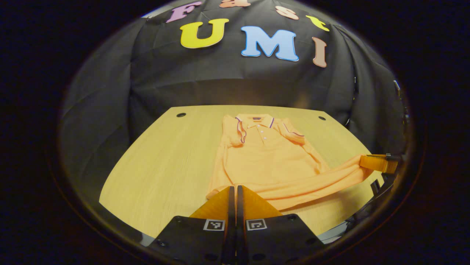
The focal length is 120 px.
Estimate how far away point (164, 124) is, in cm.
54.4
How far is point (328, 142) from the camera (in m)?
0.395
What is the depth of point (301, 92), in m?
0.666
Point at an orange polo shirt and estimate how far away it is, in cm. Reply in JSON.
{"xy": [268, 160], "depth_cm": 32.9}
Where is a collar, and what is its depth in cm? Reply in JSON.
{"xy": [245, 118], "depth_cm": 55.3}
